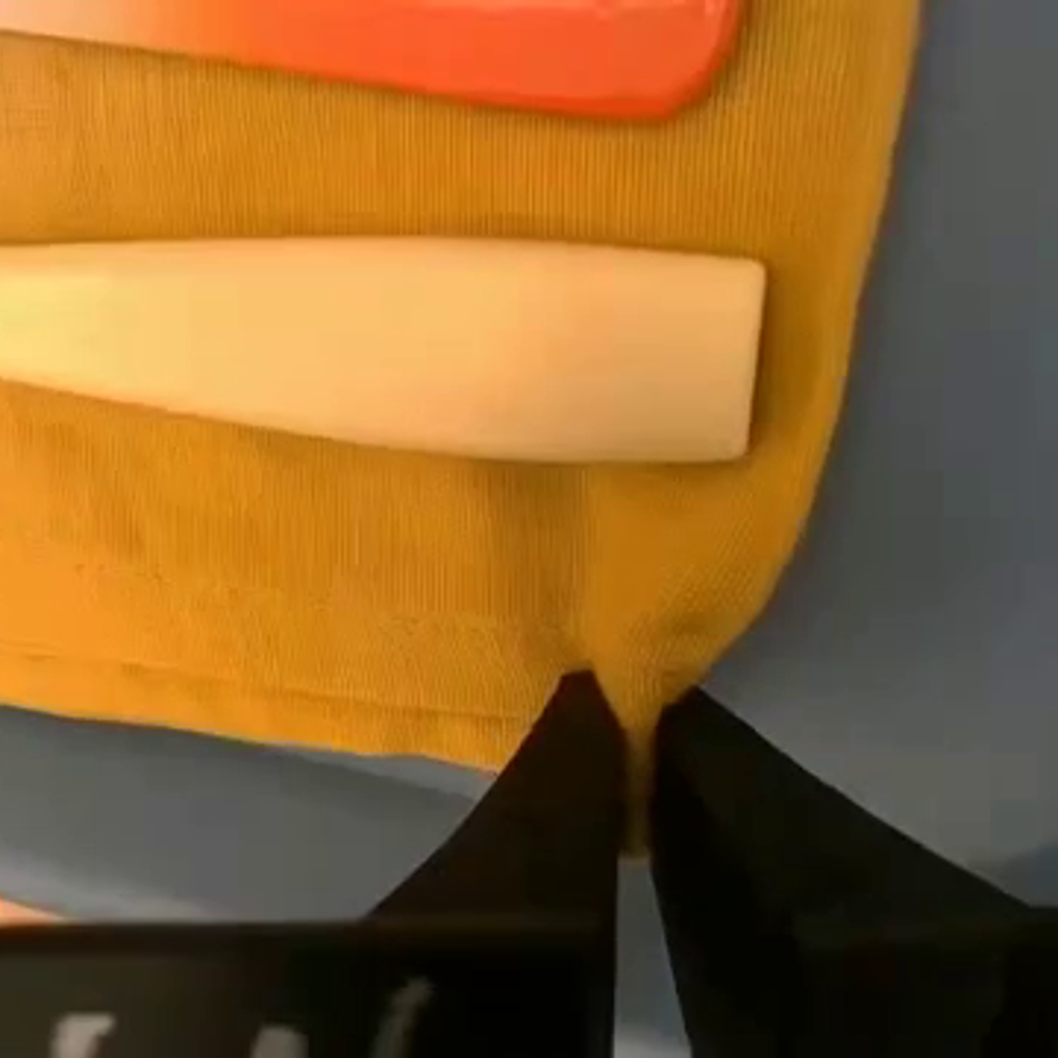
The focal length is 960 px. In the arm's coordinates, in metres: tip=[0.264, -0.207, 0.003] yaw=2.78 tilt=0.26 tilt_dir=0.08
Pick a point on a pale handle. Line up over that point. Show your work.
Pale handle: pixel (271, 336)
Where the gripper would land: (616, 705)
Gap right in the picture: about -0.037 m
Gap up in the picture: about 0.041 m
Picture right, in the arm's axes = (cos(yaw), sin(yaw)) = (cos(2.78), sin(2.78)) = (-0.935, 0.354)
Picture up, in the arm's axes = (-sin(yaw), cos(yaw)) = (-0.354, -0.935)
Move = gap right * picture right + gap up * picture up = -0.037 * (-0.935, 0.354) + 0.041 * (-0.354, -0.935) = (0.020, -0.051) m
New position = tip + move = (0.264, -0.207) + (0.020, -0.051) = (0.284, -0.258) m
Length of the move = sqrt(0.020^2 + (-0.051)^2) = 0.055 m
Lined up already (within 0.02 m)? 0.055 >= 0.02, so no
